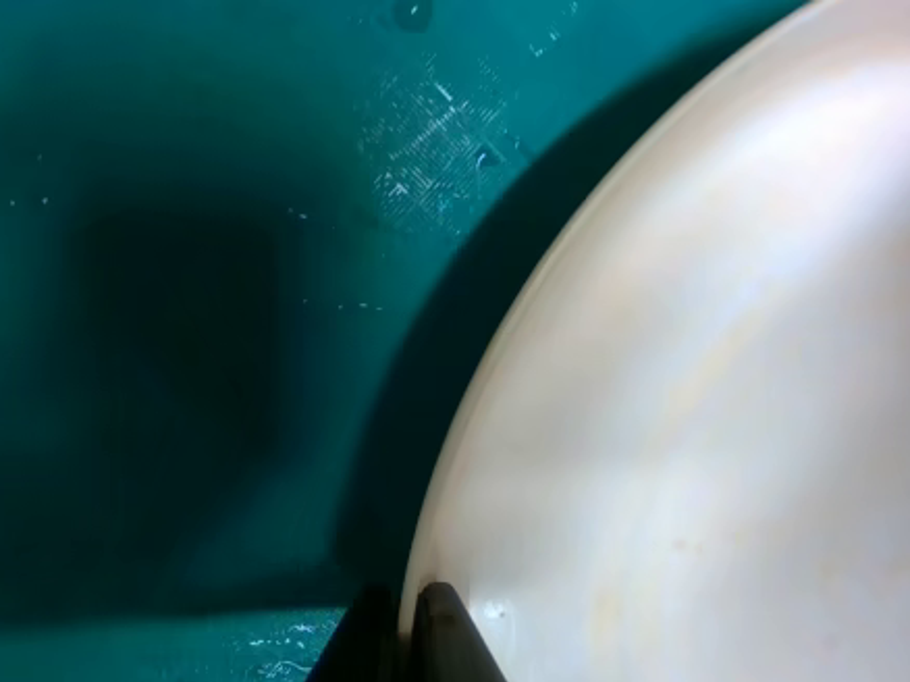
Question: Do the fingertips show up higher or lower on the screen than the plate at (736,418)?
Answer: lower

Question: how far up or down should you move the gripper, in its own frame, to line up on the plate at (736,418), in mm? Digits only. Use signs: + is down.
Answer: -20

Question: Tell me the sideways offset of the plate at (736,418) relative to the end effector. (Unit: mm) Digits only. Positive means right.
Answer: 53

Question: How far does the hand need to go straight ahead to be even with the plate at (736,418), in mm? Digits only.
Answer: 21

